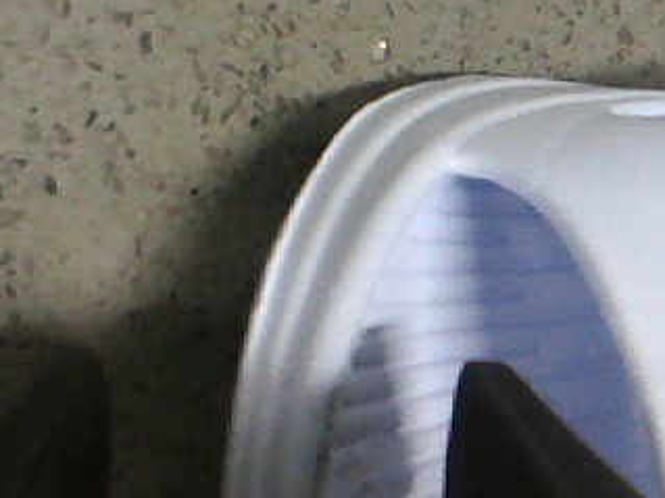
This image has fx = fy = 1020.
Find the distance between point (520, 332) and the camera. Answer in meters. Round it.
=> 0.14
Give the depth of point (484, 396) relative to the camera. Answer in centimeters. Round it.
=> 11
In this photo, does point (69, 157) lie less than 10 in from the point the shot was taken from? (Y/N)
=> Y
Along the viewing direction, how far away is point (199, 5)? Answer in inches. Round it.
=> 6
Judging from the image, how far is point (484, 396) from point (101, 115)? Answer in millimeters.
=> 63
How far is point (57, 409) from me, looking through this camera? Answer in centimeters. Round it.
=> 10
